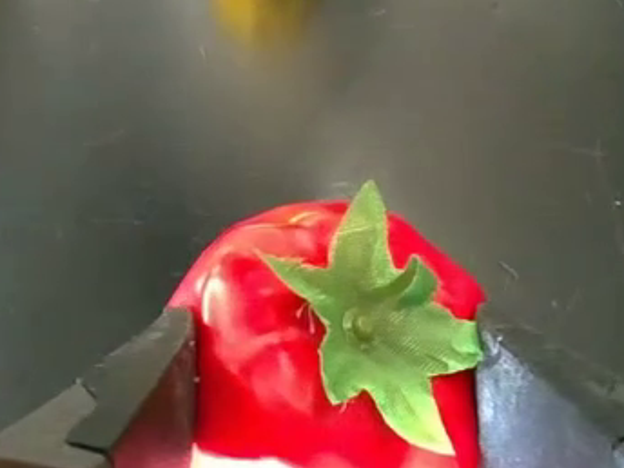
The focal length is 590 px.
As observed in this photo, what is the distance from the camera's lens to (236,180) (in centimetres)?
16.8

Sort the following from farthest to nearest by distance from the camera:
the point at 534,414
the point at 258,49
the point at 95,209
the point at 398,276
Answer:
the point at 258,49, the point at 95,209, the point at 398,276, the point at 534,414

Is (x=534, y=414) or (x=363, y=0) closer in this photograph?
(x=534, y=414)

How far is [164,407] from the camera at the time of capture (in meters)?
0.08

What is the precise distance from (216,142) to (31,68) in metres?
0.07

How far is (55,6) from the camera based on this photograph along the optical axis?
197 mm

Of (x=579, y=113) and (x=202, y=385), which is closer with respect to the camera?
(x=202, y=385)

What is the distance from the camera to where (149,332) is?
0.09 m

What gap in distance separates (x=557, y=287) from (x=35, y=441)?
0.13m

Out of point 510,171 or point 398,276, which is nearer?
point 398,276

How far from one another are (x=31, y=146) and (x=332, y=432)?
0.443ft

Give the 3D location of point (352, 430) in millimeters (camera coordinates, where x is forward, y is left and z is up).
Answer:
(90, -6, -30)

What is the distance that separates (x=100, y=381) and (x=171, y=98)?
0.406ft

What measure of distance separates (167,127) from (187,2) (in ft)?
0.17

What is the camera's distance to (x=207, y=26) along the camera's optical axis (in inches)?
7.55

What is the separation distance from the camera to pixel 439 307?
9.8 cm

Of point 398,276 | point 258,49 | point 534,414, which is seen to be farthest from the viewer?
point 258,49

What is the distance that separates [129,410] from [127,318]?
3.52 inches

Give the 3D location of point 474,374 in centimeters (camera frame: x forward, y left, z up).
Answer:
(9.5, -2.6, -2.2)

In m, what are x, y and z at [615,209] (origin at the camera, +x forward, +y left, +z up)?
(0.163, -0.082, 0.007)

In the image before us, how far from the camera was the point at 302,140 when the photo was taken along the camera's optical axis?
173 mm

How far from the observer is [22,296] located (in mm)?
154

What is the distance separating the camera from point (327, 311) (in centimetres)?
9.3
